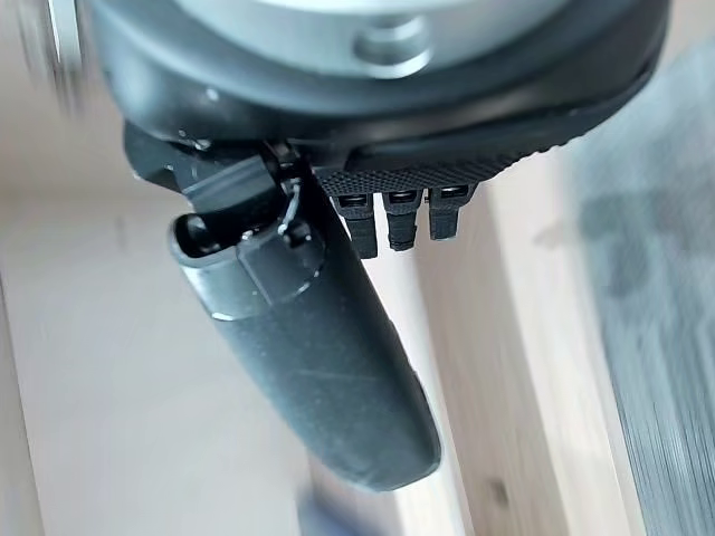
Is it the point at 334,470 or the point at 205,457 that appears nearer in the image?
the point at 334,470

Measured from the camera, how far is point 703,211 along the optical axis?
207 mm

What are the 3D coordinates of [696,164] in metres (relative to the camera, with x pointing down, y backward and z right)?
(-0.072, -0.209, 0.215)

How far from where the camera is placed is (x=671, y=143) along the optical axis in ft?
0.72

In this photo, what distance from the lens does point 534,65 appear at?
48mm

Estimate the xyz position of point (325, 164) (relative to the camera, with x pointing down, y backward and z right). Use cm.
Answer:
(-2.2, -6.4, -0.6)

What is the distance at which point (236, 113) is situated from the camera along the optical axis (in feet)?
0.16

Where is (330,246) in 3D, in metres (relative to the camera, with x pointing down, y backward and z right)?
(-0.006, -0.061, -0.005)

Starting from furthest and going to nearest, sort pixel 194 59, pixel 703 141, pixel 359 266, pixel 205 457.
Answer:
1. pixel 205 457
2. pixel 703 141
3. pixel 359 266
4. pixel 194 59

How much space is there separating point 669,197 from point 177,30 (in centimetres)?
29.5

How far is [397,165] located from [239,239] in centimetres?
3.3

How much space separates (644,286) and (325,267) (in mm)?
272

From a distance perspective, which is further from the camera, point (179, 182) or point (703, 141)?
point (703, 141)

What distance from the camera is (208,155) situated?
0.06 m

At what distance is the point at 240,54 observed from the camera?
44 mm

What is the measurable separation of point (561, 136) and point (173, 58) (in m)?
0.06

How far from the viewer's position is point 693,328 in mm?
212

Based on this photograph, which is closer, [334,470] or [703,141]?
[334,470]

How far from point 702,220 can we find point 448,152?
0.814 ft

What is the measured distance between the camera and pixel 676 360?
221 mm

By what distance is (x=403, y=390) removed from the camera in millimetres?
76

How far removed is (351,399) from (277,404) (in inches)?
0.63

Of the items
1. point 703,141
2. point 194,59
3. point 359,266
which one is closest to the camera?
point 194,59
